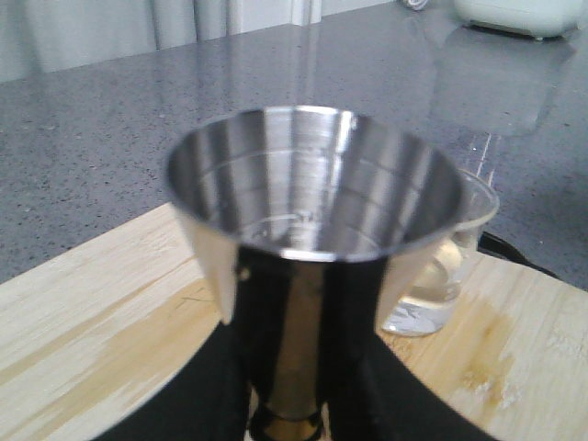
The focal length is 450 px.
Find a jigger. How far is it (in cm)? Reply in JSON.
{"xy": [315, 210], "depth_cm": 11.6}
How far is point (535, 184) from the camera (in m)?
0.345
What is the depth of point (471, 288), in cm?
22.1
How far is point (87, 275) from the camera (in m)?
0.215
